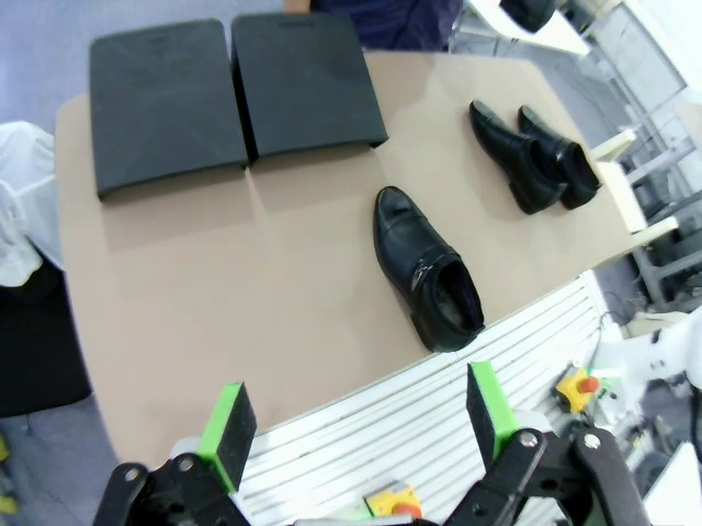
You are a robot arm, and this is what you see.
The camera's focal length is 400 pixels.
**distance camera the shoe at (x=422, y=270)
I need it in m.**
around 0.533 meters

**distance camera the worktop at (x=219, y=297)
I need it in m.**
around 0.511 meters

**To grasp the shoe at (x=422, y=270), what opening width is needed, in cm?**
around 10.5 centimeters

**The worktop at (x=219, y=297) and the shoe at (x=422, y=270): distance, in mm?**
around 276 millimeters

